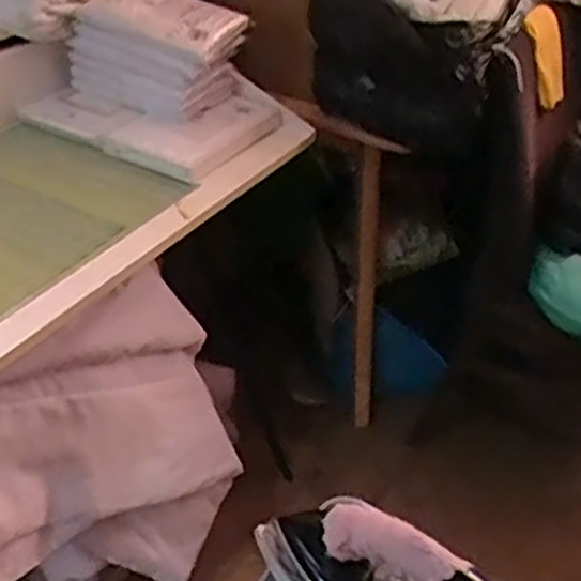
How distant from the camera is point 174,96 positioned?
116.1 cm

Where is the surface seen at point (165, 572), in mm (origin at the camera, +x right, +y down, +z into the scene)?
(-197, 445, 1293)

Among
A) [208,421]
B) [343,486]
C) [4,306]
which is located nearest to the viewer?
[4,306]

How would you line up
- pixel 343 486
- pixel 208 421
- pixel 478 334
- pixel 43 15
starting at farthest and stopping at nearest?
pixel 343 486
pixel 478 334
pixel 208 421
pixel 43 15

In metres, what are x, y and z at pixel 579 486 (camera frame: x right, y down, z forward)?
(0.601, 0.407, 1.728)

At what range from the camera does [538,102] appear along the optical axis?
4.568 feet

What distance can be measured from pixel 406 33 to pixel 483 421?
2.929ft

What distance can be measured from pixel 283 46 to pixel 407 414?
0.815m

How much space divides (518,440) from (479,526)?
7.90 inches

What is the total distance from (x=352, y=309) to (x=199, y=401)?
19.50 inches

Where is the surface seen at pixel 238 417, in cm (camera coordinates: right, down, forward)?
(-10.1, 24.4, 157.7)

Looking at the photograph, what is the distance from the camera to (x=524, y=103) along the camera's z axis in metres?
1.304

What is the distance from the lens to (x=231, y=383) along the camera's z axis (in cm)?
154.4

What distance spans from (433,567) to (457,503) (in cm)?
119.4

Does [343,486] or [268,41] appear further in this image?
[343,486]

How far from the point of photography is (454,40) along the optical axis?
116.1cm

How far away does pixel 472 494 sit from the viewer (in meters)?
1.753

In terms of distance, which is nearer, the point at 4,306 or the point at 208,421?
the point at 4,306

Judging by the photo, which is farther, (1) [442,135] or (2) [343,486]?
(2) [343,486]

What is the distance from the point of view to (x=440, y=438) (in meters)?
1.738

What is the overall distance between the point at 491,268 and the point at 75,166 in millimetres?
795

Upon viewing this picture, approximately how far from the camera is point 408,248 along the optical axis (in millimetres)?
1596

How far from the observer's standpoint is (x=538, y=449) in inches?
69.01
